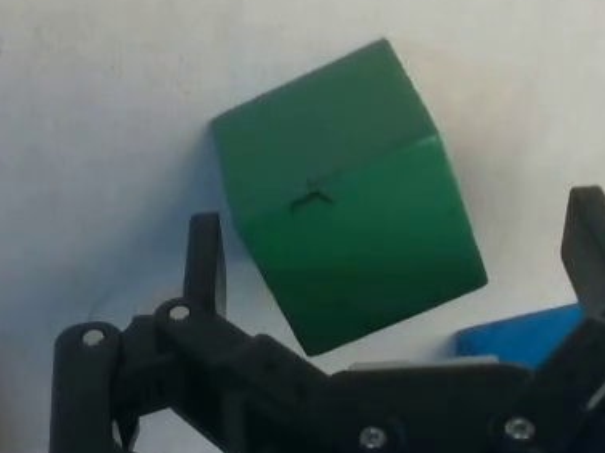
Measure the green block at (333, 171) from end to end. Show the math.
True span: about 6.6 cm
Opposite edges: (293, 81), (399, 320)
Span in the image = sqrt((399 - 293)^2 + (320 - 81)^2) = 261 px
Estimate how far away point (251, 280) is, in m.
0.29
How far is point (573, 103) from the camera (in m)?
0.27
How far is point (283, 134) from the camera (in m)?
0.24
